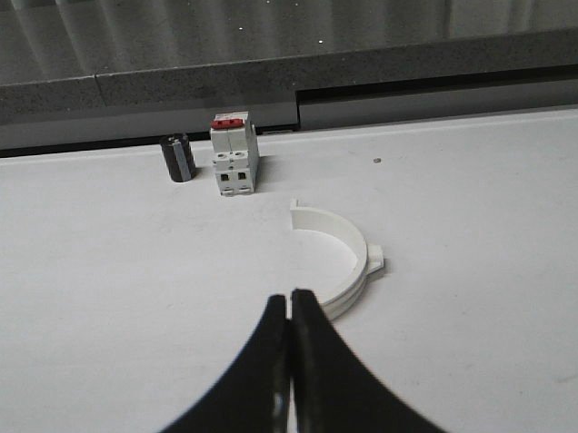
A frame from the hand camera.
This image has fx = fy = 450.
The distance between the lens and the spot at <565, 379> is 0.257 m.
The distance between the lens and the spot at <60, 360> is 0.310 m.
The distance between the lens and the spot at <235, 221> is 0.420 m.
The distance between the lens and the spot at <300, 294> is 0.112 m.
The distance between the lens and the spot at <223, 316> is 0.325 m.
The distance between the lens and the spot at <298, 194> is 0.445 m.
